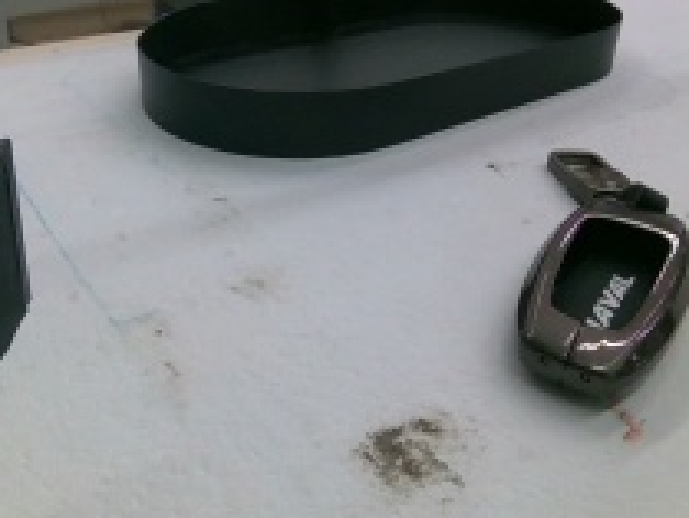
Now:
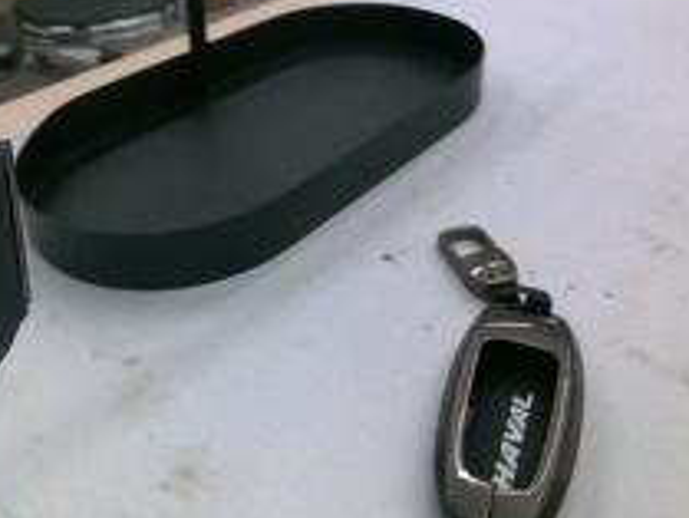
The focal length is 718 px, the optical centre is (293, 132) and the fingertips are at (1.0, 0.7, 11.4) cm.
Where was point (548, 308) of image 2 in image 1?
[664, 207]
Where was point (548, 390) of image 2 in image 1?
[653, 273]
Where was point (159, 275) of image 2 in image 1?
[260, 142]
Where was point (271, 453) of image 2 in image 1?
[346, 284]
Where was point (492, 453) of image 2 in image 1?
[584, 308]
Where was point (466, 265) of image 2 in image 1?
[576, 176]
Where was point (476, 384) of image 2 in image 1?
[572, 251]
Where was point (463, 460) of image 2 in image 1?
[550, 302]
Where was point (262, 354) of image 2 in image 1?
[350, 215]
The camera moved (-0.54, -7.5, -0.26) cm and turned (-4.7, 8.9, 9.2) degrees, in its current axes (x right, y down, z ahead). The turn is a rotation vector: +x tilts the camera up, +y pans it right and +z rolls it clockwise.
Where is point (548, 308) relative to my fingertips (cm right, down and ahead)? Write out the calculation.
In image 1: (664, 207)
Lens distortion: small
Corrected for the turn = (664, 207) rotated by (4.7, -8.9, -9.2) degrees = (534, 97)
Shift in y = 97 - 308 = -211 px
Pixels from centre = 97 - 132 = -35 px
Depth = (focal length · move down - pixels from centre · move ahead) / shift = (718 · (-7.5) - (-35) · (-0.26)) / (-211) = (-5385 - 9.1) / (-211) = -5394.1 / (-211) = 25.6 cm
Right of the camera = (x - centre x) · depth / focal length = (548 - 293) · 25.6 / 718 = 9.1 cm
Down from the camera = (y - centre y) · depth / focal length = (308 - 132) · 25.6 / 718 = 6.3 cm
Offset = (right, down, depth) - fingertips = (9.1, 6.3, 25.6) - (1.0, 0.7, 11.4) = (8.1, 5.6, 14.2) cm
Between the fingers? no
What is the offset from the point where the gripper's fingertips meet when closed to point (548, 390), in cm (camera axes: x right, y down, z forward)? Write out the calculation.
In image 1: (653, 273)
Lens distortion: small
Corrected for the turn = (653, 273) rotated by (4.7, -8.9, -9.2) degrees = (532, 160)
Shift in y = 160 - 390 = -230 px
Pixels from centre = 160 - 132 = 28 px
Depth = (focal length · move down - pixels from centre · move ahead) / shift = (718 · (-7.5) - 28 · (-0.26)) / (-230) = (-5385 - (-7.28)) / (-230) = -5377.72 / (-230) = 23.4 cm
Right of the camera = (x - centre x) · depth / focal length = (548 - 293) · 23.4 / 718 = 8.3 cm
Down from the camera = (y - centre y) · depth / focal length = (390 - 132) · 23.4 / 718 = 8.4 cm
Offset = (right, down, depth) - fingertips = (8.3, 8.4, 23.4) - (1.0, 0.7, 11.4) = (7.3, 7.7, 12.0) cm
Between the fingers? no
